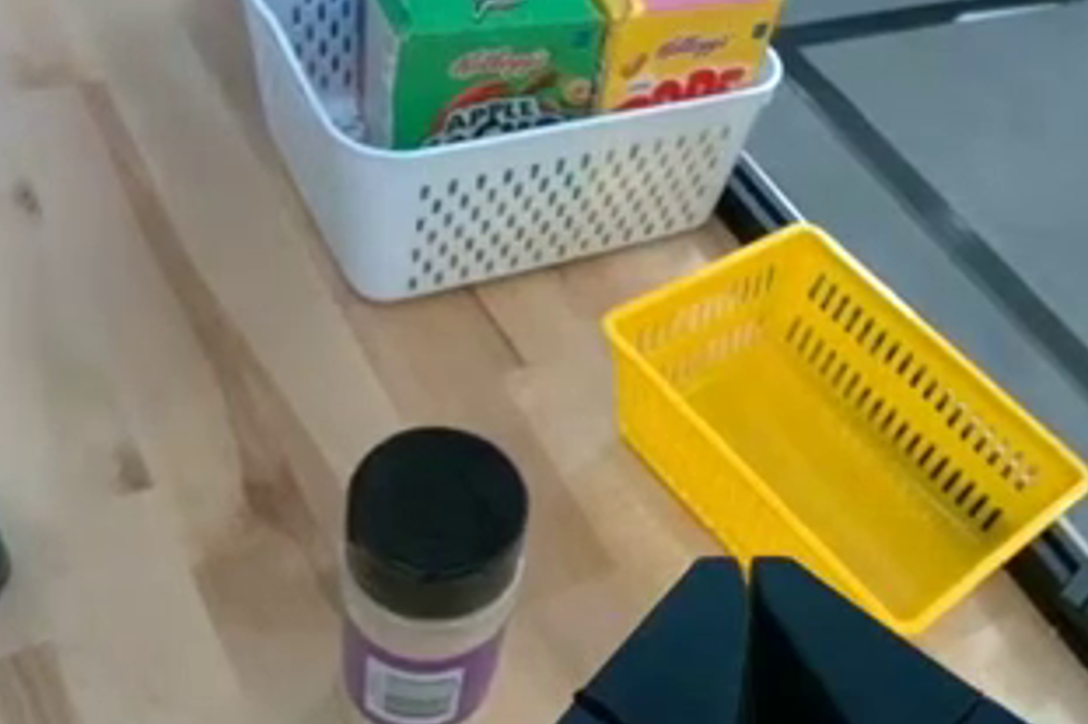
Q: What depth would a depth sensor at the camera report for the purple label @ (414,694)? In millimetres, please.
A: 317 mm
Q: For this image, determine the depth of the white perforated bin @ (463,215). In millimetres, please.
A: 425 mm
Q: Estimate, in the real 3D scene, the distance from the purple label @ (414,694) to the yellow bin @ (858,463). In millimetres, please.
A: 210 mm
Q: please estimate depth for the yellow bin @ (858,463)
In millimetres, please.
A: 455 mm
